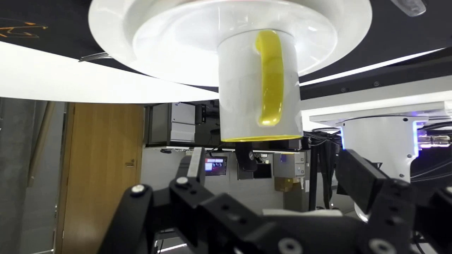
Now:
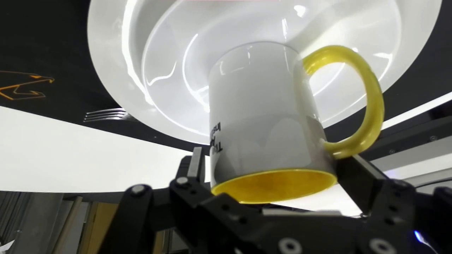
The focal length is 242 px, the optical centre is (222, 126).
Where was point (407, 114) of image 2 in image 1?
[354, 70]
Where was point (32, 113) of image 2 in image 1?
[25, 47]
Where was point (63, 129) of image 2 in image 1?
[54, 59]
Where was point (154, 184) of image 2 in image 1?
[138, 100]
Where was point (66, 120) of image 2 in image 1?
[58, 54]
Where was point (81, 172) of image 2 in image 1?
[70, 88]
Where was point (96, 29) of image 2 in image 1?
[96, 15]
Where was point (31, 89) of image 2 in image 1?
[25, 31]
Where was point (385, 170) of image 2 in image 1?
[332, 105]
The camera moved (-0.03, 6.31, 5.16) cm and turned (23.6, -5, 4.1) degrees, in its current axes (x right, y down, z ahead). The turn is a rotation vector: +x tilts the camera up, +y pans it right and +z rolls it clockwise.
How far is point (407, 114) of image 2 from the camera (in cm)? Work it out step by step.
Same point in image 1: (354, 70)
Lens distortion: small
With the camera's turn undone = (354, 70) rotated by (-23.6, 5, -4.1) degrees = (379, 160)
Disparity in y = 160 − 114 = 46 px
Pixels from centre = 160 − 126 = 34 px
Depth = (focal length × move down − pixels from centre × move ahead) / disparity = (242 × 6.31 − 34 × 5.16) / 46 = (1527.02 − 175.44) / 46 = 1351.58 / 46 = 29.4 cm
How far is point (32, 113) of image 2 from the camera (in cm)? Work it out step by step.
Same point in image 1: (25, 47)
Lens distortion: small
With the camera's turn undone = (25, 47) rotated by (-23.6, 5, -4.1) degrees = (62, 163)
Disparity in y = 163 − 113 = 50 px
Pixels from centre = 163 − 126 = 37 px
Depth = (focal length × move down − pixels from centre × move ahead) / disparity = (242 × 6.31 − 37 × 5.16) / 50 = (1527.02 − 190.92) / 50 = 1336.1 / 50 = 26.7 cm
